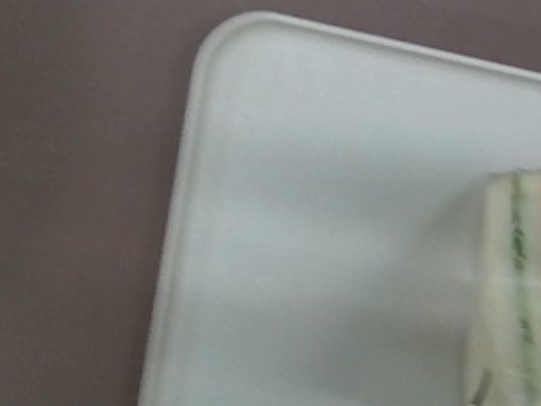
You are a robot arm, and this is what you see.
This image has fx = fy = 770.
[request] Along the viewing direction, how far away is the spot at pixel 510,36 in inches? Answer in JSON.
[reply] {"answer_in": 13.6}
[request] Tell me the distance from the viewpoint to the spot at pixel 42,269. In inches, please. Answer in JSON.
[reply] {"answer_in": 16.4}
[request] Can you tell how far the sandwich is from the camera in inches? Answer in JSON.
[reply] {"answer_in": 13.2}
